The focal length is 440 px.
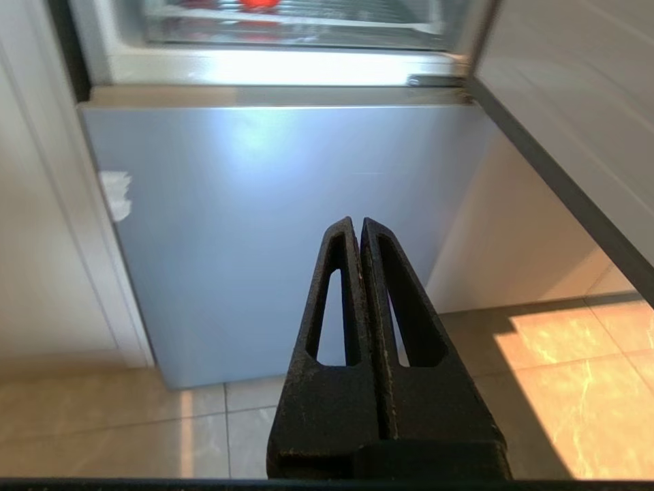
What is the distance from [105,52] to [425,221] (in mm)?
591

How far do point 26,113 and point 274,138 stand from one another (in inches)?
14.10

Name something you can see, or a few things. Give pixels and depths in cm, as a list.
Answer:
- beige tiled floor [565,382]: 128.6 cm

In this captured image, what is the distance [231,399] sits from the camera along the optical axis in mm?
1129

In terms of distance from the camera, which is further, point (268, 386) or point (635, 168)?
point (268, 386)

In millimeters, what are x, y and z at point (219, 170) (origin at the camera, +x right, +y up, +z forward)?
(-164, 114, 665)

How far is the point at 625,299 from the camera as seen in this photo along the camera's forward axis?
59.05 inches

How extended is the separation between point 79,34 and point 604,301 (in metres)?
1.616

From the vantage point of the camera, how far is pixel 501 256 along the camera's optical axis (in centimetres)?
111.9

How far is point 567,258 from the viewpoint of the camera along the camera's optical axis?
1194 mm

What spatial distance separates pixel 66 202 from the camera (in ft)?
2.451

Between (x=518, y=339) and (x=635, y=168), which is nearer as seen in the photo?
(x=635, y=168)

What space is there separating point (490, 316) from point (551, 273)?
25.8 cm

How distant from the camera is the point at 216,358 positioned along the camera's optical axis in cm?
104.8

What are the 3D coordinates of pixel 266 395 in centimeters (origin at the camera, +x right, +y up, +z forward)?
(-15.8, -38.9, 114.4)

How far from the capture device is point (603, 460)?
1141 mm

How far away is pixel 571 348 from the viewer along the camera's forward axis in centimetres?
137.2

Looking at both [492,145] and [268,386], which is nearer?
[492,145]
